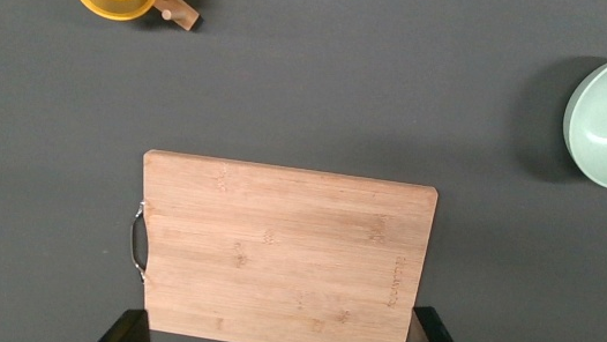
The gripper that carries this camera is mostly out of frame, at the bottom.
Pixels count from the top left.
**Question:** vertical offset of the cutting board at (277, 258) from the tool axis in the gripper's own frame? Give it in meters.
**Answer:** 0.076 down

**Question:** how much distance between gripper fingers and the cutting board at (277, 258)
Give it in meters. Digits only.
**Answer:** 0.366

